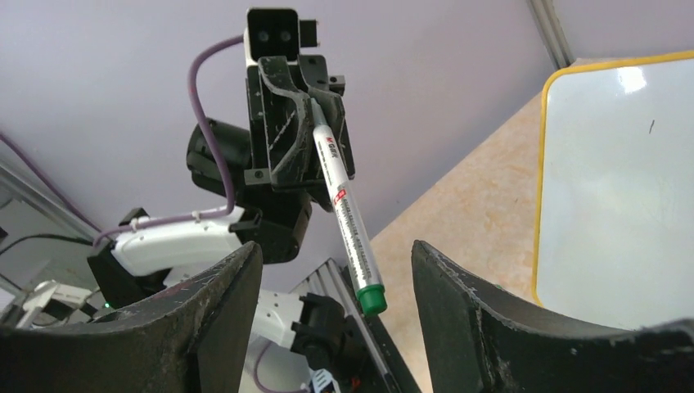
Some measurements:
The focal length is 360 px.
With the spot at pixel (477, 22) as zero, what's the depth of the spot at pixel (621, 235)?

about -435 mm

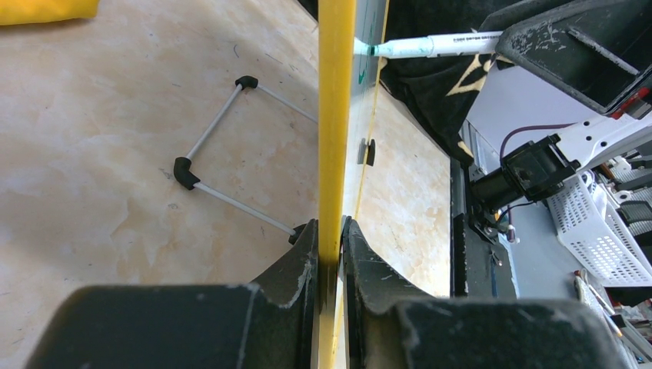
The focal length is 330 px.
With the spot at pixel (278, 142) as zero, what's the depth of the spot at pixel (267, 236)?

about -67 mm

